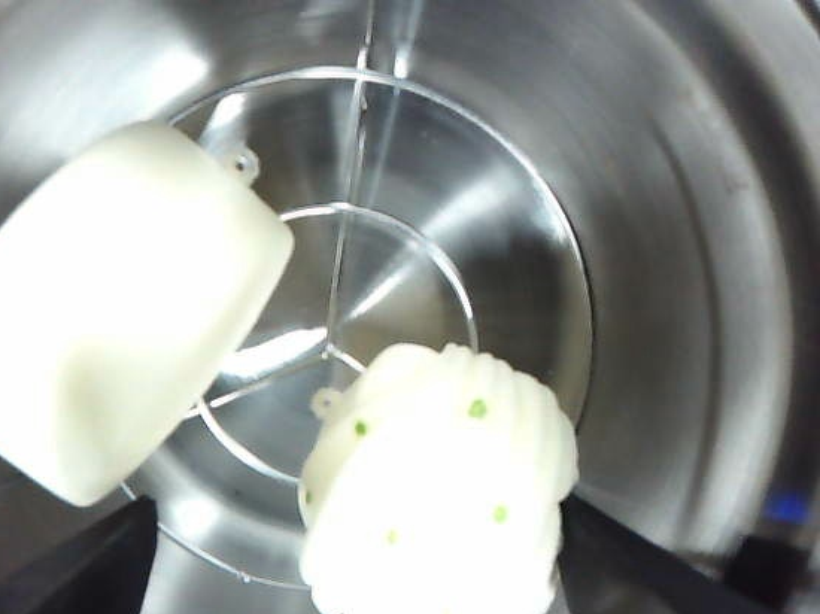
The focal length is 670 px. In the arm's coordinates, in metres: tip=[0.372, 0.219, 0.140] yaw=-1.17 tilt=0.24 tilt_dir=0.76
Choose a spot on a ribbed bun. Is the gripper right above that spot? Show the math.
Ribbed bun: at (442, 499)
Where the gripper would land: (360, 517)
Error right in the picture ≈ 0.014 m
Error up in the picture ≈ 0.008 m
Picture right, in the arm's axes = (cos(yaw), sin(yaw)) = (cos(-1.17), sin(-1.17)) = (0.390, -0.921)
Picture up, in the arm's axes = (-sin(yaw), cos(yaw)) = (0.921, 0.390)
Move = error right × picture right + error up × picture up = 0.014 × (0.390, -0.921) + 0.008 × (0.921, 0.390) = (0.013, -0.010) m
Target = tip + move = (0.372, 0.219) + (0.013, -0.010) = (0.385, 0.209) m
Length of the move = √(0.013² + (-0.010)²) = 0.016 m
Lined up (within 0.02 m)? 0.016 < 0.02, so yes
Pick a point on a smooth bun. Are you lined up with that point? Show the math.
Smooth bun: at (103, 327)
Where the gripper would land: (360, 517)
Error right in the picture ≈ -0.036 m
Error up in the picture ≈ 0.036 m
Picture right, in the arm's axes = (cos(yaw), sin(yaw)) = (cos(-1.17), sin(-1.17)) = (0.390, -0.921)
Picture up, in the arm's axes = (-sin(yaw), cos(yaw)) = (0.921, 0.390)
Move = error right × picture right + error up × picture up = -0.036 × (0.390, -0.921) + 0.036 × (0.921, 0.390) = (0.019, 0.047) m
Target = tip + move = (0.372, 0.219) + (0.019, 0.047) = (0.391, 0.266) m
Length of the move = √(0.019² + 0.047²) = 0.051 m
Lined up (within 0.02 m)? 0.051 ≥ 0.02, so no
